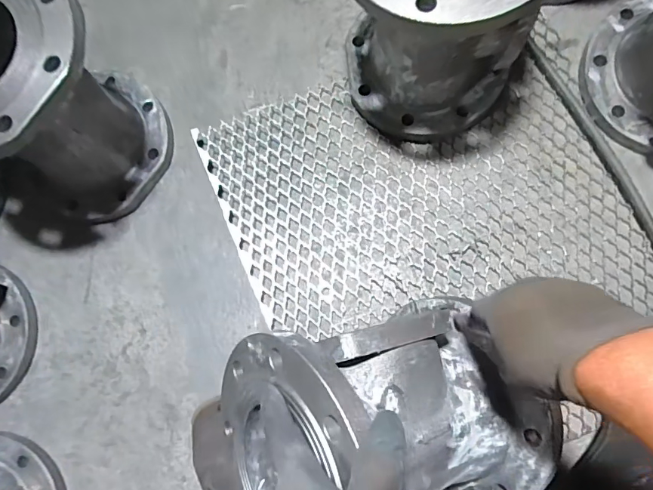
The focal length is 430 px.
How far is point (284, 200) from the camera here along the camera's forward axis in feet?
2.223

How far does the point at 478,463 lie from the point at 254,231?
43.2 cm

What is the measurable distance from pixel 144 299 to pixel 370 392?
446mm

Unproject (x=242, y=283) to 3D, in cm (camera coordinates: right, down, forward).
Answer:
(-12.8, 6.1, 65.6)

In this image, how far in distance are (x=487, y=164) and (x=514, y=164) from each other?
3.9 centimetres

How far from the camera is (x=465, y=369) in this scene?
43.0 cm

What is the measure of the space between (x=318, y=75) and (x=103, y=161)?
35.7cm

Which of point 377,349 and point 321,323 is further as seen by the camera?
point 321,323

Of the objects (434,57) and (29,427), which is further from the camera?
(29,427)

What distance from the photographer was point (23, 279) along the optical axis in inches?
26.98

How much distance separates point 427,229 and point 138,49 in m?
0.567

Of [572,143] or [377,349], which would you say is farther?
[572,143]

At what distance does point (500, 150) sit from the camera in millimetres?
668

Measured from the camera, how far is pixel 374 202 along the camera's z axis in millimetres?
667

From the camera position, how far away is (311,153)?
2.276 feet

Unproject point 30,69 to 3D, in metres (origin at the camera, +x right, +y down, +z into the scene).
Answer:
(-0.310, -0.181, 0.473)

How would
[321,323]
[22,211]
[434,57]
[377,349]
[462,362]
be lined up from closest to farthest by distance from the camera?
[377,349] < [462,362] < [434,57] < [321,323] < [22,211]

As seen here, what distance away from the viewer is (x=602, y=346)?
25.5 centimetres

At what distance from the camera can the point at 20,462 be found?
604 millimetres

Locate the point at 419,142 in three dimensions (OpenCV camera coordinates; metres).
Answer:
(0.142, -0.154, 0.685)

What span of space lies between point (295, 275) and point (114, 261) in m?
0.292

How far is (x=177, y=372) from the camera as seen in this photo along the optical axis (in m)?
0.641

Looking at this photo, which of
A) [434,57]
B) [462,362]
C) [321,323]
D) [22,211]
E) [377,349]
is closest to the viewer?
[377,349]
